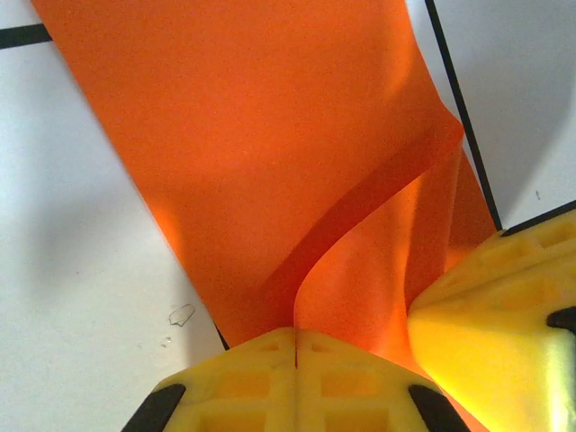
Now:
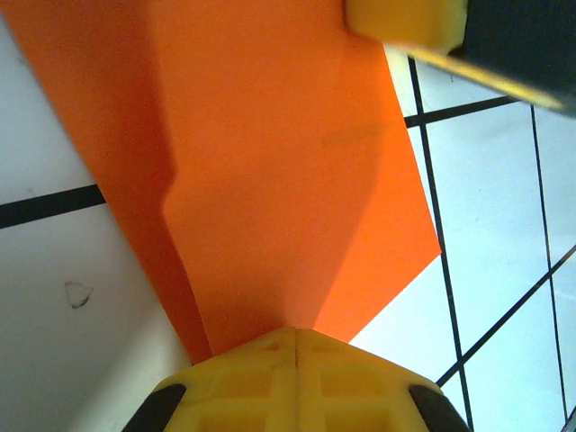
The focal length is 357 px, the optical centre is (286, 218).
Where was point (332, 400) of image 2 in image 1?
on the gripper
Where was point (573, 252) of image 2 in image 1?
out of view
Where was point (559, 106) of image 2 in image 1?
out of view
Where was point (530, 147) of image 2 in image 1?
out of view
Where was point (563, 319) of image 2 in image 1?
out of view
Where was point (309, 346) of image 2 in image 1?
on the gripper
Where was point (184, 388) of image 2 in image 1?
on the gripper
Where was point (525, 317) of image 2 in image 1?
out of view
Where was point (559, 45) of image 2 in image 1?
out of view
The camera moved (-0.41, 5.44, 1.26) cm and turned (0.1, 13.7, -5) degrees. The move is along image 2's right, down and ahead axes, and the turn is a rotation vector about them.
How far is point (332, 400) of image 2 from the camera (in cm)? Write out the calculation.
Match in image 1: it moves with the camera, so can't triangulate
Depth by eye ≈ 6.0 cm
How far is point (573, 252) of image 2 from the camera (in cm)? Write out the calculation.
Match in image 1: out of view, so can't triangulate
Depth by eye ≈ 22.5 cm
